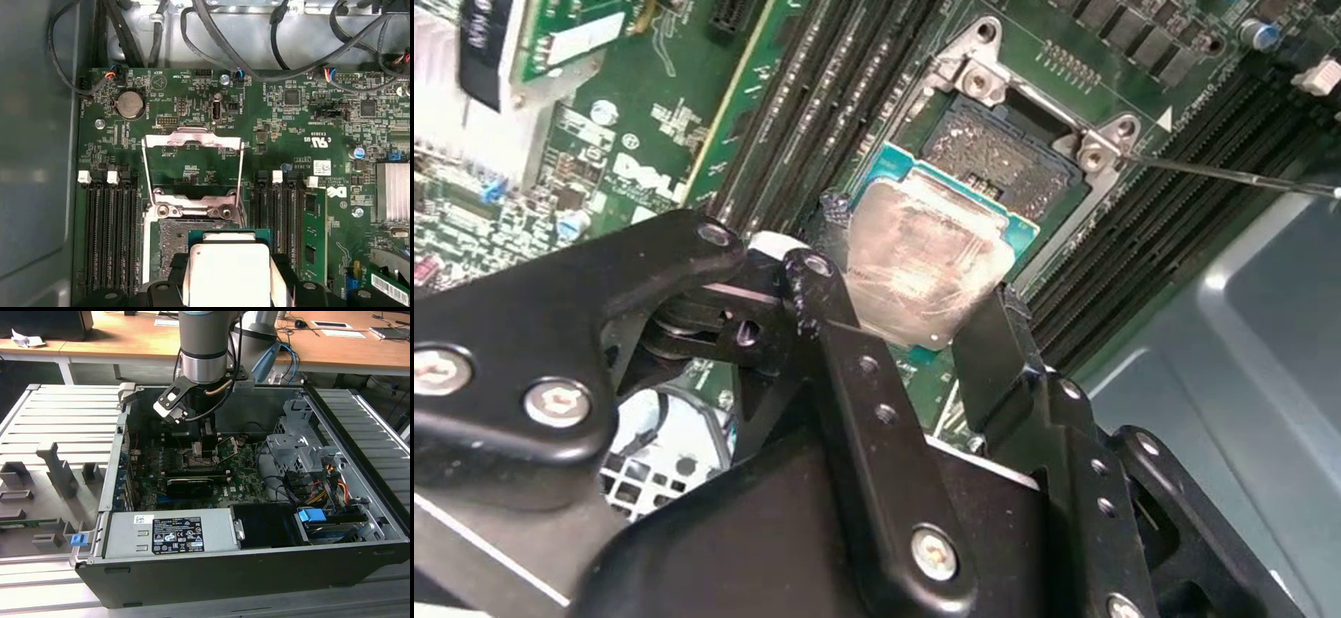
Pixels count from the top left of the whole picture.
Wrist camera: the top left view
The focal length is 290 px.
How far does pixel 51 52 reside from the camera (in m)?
0.184

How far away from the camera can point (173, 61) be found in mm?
238

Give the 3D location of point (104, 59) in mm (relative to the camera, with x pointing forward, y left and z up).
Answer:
(241, 83, 78)

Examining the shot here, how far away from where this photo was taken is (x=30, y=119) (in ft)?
0.554

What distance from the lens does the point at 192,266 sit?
153 millimetres

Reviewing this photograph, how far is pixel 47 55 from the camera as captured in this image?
0.605 feet

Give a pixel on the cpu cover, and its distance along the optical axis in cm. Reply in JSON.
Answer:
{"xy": [193, 140], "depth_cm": 21.8}

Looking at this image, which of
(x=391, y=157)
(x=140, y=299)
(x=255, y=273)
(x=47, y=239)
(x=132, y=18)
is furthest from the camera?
(x=132, y=18)

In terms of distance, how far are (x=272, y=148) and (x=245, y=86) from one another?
0.051m

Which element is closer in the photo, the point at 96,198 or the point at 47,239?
the point at 47,239

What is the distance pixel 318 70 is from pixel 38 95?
0.636ft

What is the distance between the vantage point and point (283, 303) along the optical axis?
0.392ft

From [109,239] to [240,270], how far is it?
11.0cm

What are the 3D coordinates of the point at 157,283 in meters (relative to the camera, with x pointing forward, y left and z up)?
(0.115, 0.019, -0.052)

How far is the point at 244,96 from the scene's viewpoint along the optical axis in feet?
0.721

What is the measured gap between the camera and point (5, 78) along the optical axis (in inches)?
5.81

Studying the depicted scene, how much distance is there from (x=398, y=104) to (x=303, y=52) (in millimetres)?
84

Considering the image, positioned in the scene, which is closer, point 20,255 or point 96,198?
point 20,255
